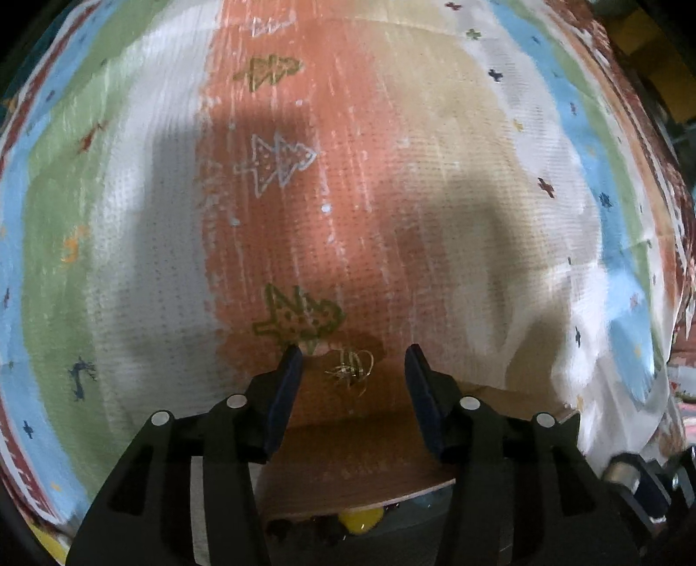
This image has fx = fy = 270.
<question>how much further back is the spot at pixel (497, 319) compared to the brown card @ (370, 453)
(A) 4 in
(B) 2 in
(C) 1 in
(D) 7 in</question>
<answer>(B) 2 in</answer>
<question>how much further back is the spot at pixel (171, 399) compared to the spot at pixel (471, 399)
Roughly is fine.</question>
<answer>1 in</answer>
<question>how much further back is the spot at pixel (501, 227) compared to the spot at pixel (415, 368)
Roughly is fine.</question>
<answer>2 in</answer>
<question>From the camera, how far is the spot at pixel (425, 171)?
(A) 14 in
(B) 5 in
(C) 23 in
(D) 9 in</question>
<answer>(B) 5 in</answer>
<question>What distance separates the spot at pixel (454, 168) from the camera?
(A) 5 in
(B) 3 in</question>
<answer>(A) 5 in</answer>
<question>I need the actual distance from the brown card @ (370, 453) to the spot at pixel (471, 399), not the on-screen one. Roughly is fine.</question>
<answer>2 in</answer>
